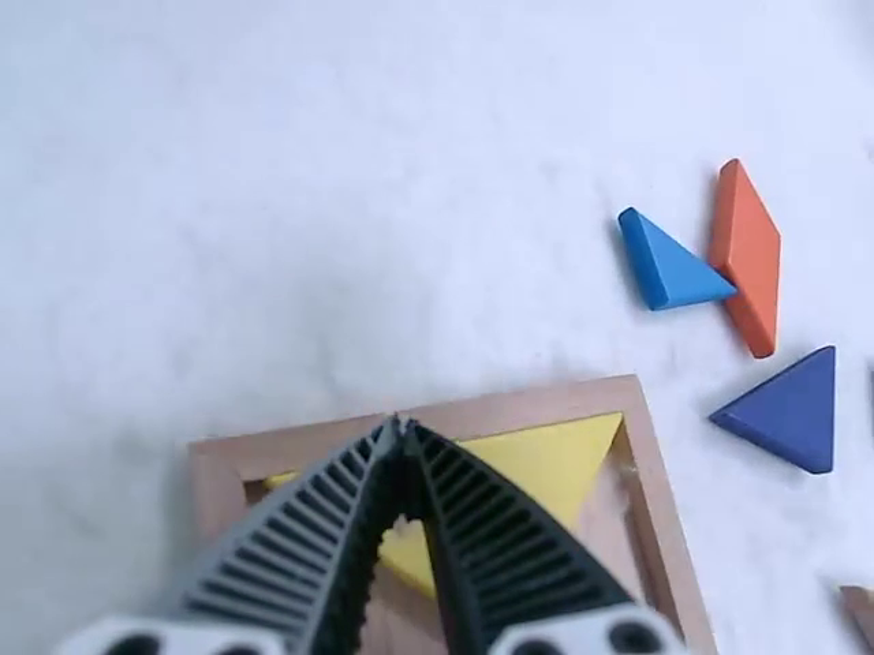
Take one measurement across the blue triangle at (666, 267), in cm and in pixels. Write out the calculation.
True size ~ 2.0 cm
Endpoints: (642, 299), (682, 246)
Size in pixels = sqrt((682 - 642)**2 + (299 - 246)**2) = 66 px
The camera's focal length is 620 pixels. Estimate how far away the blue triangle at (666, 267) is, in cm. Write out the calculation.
Distance from the camera = focal length * true size / size in pixels = 620 * 2.0 / 66 = 18.8 cm
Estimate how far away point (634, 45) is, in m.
0.20
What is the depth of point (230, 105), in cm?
14.6
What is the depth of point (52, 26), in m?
0.14
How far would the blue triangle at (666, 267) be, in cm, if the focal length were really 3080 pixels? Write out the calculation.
Distance from the camera = focal length * true size / size in pixels = 3080 * 2.0 / 66 = 93.3 cm
